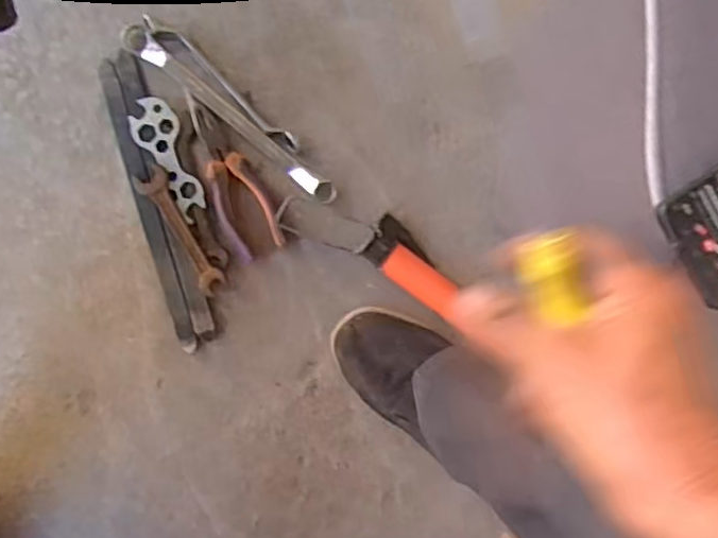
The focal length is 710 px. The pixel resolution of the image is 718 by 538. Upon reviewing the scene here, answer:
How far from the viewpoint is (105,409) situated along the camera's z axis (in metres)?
0.70

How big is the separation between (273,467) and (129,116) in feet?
1.22

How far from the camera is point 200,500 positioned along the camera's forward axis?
71.6 cm

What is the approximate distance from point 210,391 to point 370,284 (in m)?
0.19

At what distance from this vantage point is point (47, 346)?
0.68 m

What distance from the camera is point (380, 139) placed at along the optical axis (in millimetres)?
725

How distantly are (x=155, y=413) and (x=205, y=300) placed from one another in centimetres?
12.2

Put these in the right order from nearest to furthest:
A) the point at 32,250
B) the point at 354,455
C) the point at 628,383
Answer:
the point at 628,383 < the point at 32,250 < the point at 354,455

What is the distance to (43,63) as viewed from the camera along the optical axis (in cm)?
65.5

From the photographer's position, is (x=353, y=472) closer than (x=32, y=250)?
No

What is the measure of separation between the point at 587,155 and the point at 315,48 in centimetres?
29.2

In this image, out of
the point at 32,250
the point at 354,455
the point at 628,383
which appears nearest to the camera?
the point at 628,383

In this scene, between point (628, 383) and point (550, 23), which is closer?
point (628, 383)

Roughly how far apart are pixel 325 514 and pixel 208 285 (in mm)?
268

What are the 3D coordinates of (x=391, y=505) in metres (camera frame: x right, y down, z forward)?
(0.034, 0.248, 0.749)

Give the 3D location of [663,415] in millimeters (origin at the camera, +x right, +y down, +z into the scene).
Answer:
(103, 50, 242)

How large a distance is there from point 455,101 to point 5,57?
426mm

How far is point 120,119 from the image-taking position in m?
0.67

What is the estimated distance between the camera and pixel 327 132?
0.71 metres

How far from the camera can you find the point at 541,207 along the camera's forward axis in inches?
28.91

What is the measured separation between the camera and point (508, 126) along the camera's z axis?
2.387ft

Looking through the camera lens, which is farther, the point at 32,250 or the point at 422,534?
the point at 422,534

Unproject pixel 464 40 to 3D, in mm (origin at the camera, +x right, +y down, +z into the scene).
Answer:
(106, -229, 717)
